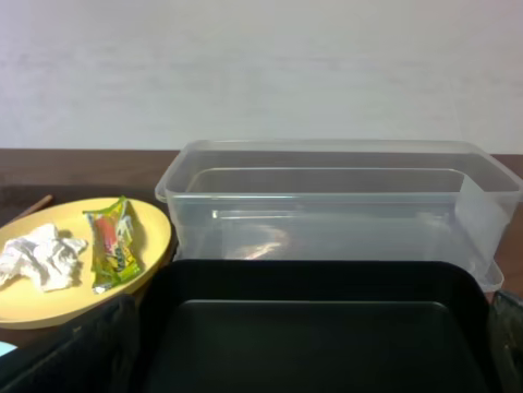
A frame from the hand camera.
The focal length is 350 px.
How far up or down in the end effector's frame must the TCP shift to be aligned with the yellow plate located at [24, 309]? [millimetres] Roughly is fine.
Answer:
down: 142
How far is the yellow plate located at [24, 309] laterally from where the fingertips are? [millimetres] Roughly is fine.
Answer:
left: 243
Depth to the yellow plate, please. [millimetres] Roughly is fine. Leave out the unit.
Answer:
300
